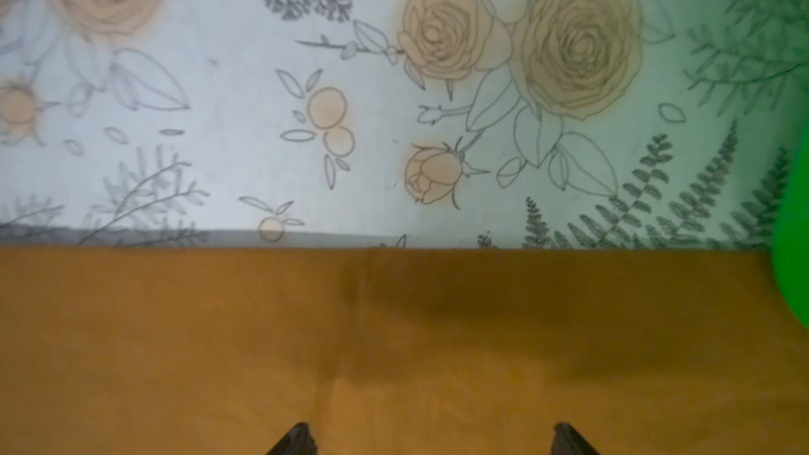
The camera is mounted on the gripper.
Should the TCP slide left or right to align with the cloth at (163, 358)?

left

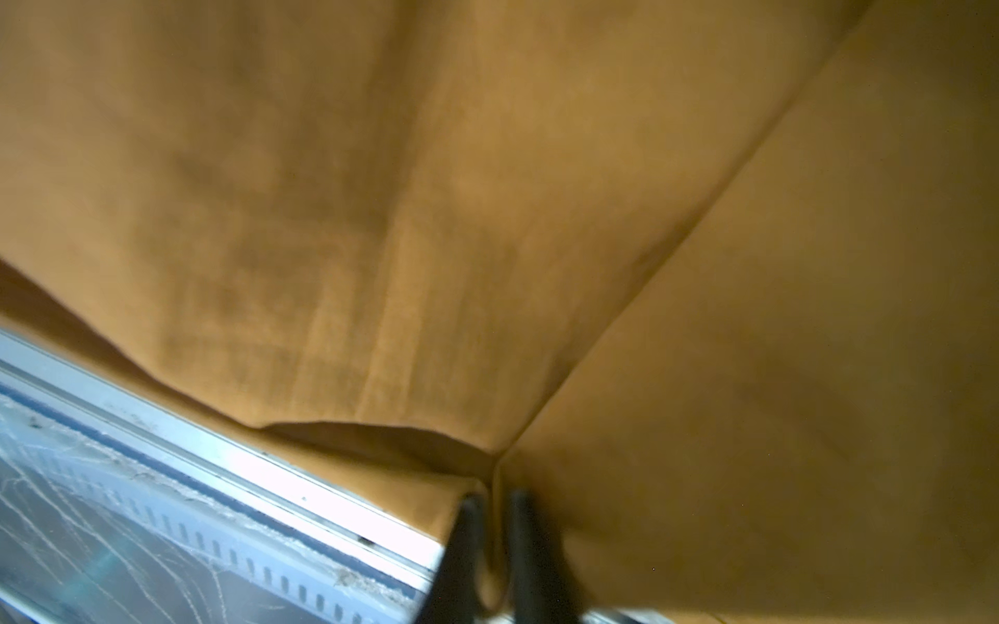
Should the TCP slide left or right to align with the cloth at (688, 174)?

right

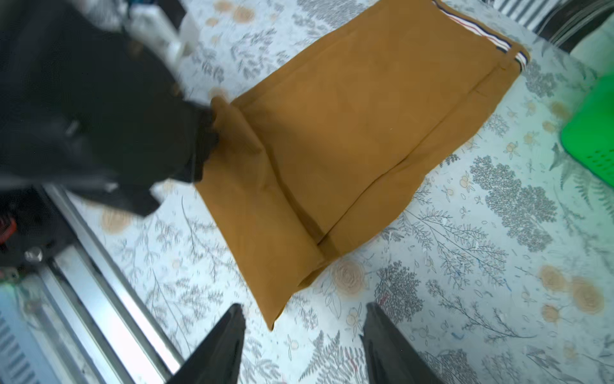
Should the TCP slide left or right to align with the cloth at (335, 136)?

right

